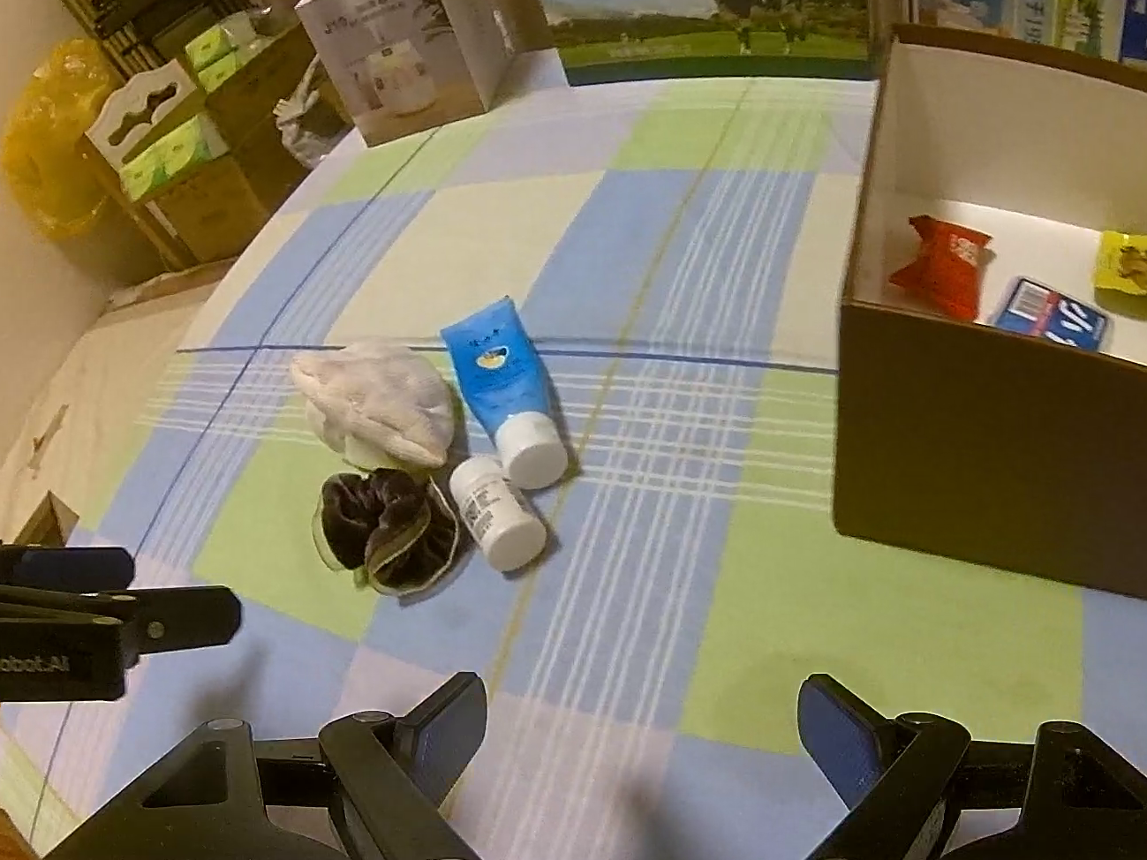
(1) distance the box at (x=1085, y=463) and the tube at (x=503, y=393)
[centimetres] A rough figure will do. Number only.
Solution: 25
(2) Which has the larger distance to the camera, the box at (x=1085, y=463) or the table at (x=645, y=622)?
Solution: table
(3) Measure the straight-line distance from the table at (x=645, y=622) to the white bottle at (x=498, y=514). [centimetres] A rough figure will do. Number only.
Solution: 7
